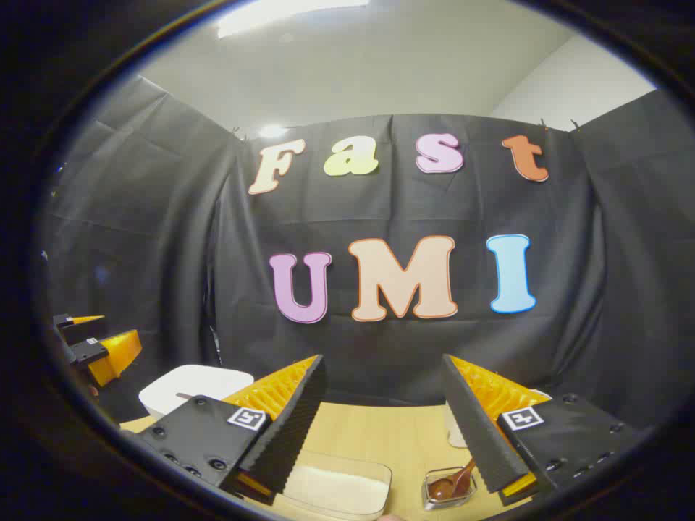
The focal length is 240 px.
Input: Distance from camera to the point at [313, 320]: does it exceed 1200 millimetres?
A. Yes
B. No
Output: B
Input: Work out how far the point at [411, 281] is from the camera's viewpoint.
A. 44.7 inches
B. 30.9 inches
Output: B
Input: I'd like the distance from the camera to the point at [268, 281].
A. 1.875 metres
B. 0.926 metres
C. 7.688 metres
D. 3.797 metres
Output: B
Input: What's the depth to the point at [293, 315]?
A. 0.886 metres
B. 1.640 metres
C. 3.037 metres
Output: A
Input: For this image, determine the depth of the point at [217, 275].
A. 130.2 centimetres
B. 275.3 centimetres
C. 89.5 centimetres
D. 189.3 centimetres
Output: C
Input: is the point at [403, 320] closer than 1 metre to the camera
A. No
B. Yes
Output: B
